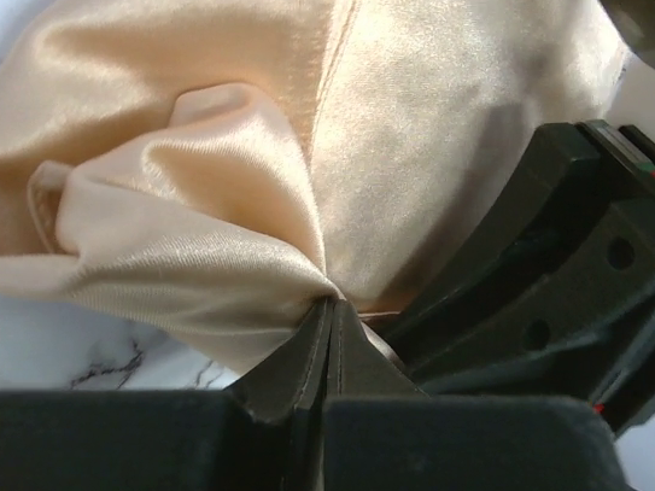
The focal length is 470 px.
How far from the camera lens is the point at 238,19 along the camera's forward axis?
101 mm

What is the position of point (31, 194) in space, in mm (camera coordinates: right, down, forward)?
(-56, -10, 92)

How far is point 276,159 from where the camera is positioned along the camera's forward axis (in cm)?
11.4

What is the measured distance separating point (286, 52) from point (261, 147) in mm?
24

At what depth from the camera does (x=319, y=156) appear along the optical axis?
5.33 inches

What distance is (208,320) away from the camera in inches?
4.79

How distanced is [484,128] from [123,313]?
0.135 m

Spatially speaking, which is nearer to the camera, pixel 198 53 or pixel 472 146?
pixel 198 53

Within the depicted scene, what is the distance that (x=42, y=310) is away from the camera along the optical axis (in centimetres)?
10.9

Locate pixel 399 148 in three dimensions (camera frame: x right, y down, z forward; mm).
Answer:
(24, -31, 153)

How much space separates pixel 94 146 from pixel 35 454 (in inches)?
3.13

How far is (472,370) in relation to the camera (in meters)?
0.143

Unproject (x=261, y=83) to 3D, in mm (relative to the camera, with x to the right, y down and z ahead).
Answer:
(-16, -39, 114)

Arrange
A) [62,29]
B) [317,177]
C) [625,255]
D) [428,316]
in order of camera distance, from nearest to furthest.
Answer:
[62,29] → [625,255] → [317,177] → [428,316]

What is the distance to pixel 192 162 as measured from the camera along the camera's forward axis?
103 millimetres

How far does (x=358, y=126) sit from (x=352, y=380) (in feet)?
0.270

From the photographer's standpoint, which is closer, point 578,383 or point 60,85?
point 60,85

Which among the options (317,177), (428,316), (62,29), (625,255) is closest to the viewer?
(62,29)

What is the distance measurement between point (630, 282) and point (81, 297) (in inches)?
4.80

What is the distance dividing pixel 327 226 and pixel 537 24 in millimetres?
105

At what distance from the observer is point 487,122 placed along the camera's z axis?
0.171 meters

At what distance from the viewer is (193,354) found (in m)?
0.143

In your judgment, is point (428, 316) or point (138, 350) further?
point (428, 316)
